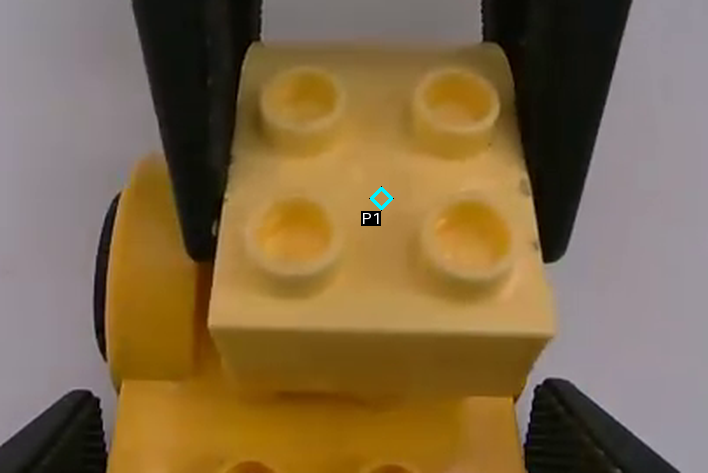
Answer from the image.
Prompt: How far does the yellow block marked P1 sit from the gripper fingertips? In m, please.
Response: My estimate: 0.039m.

